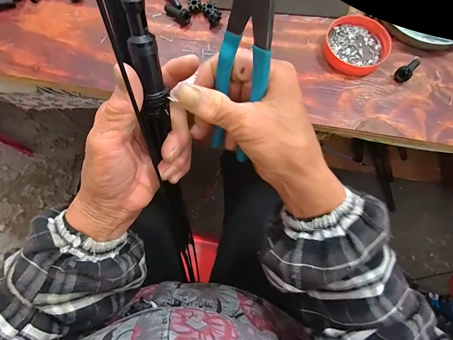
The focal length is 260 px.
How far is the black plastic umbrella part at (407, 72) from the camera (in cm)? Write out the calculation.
Edges: (393, 79), (420, 61)
Real size ≈ 4.1 cm
Size in pixels = √((420 - 393)² + (79 - 61)²) = 32 px
Depth = focal length × real size / size in pixels = 260 × 4.1 / 32 = 33.3 cm
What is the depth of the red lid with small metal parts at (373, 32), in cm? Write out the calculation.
Edges: (322, 45), (391, 45)
Real size ≈ 9.2 cm
Size in pixels = 391 - 322 = 69 px
Depth = focal length × real size / size in pixels = 260 × 9.2 / 69 = 34.7 cm
